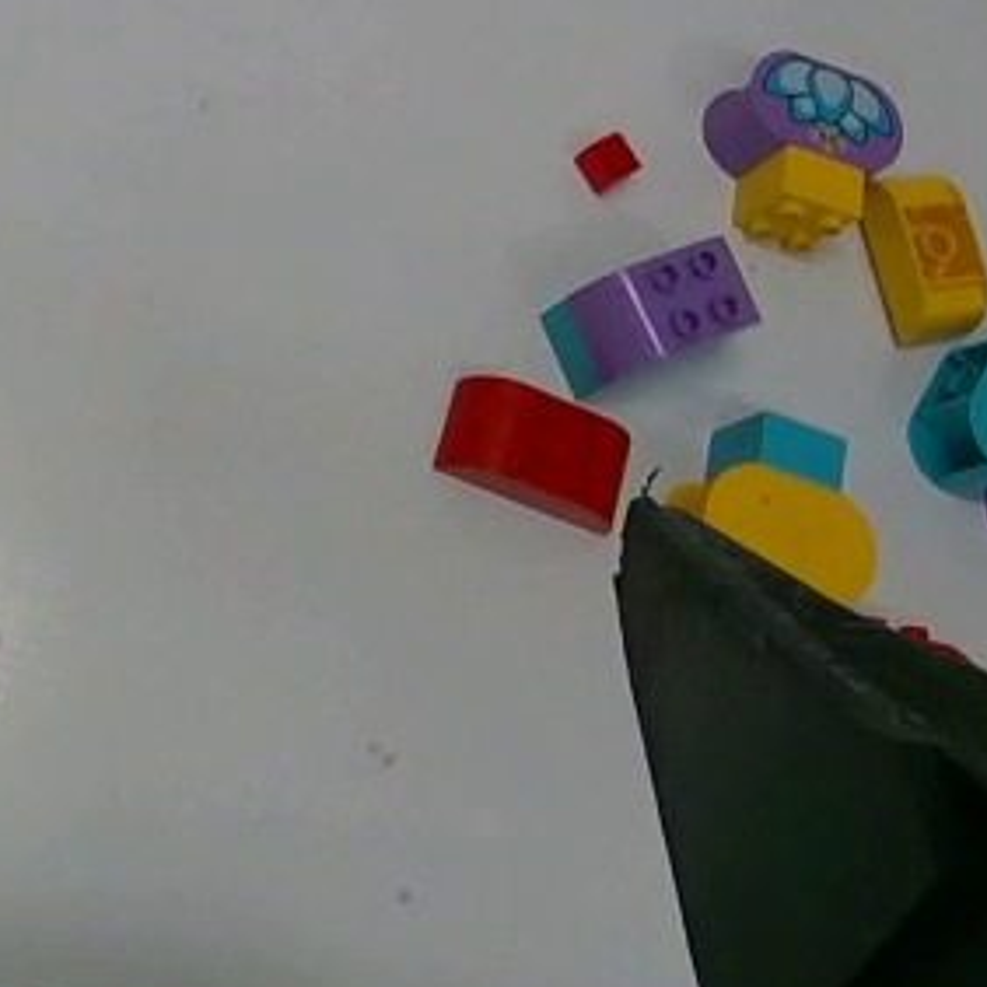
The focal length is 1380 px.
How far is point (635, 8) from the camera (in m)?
0.510
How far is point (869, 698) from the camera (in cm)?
8.9
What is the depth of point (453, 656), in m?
0.421
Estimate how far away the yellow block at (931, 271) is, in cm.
50.5
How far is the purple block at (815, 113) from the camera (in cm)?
48.6
